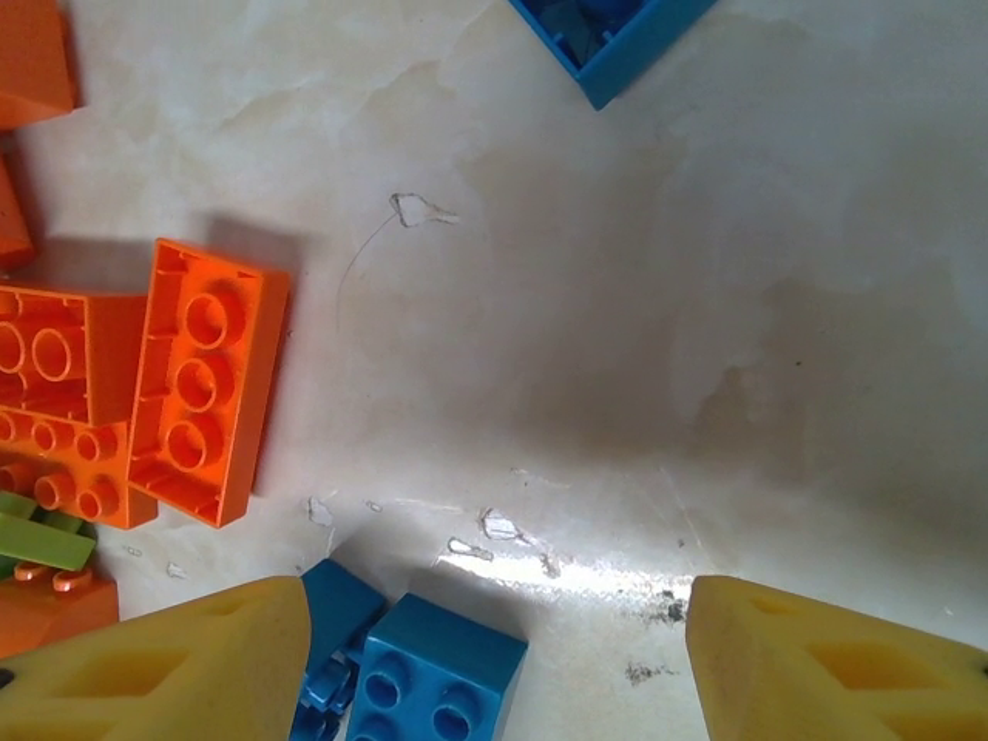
1. In the camera's view, which way would the orange brick @ x=36, y=84 need to slide to line up with the blue lego @ x=440, y=672: left or right?
right
2. Which sideways nudge to the orange brick @ x=36, y=84 is the risky one with the blue lego @ x=440, y=672 nearby, left or right from the camera's view?
right
3. If this image were split down the middle into two tiles, which tile would hold the blue brick @ x=345, y=605, left or right?
left
